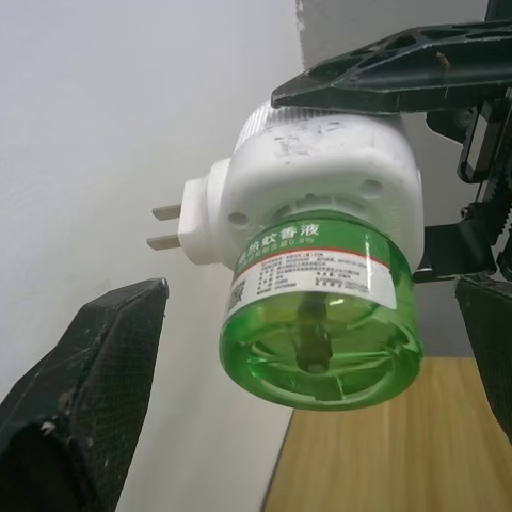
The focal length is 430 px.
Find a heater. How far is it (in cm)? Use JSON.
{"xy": [313, 180], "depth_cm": 9.2}
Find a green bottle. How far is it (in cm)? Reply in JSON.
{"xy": [317, 320], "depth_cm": 8.0}
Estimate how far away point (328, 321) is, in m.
0.080
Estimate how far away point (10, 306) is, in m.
0.163
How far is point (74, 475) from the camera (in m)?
0.060
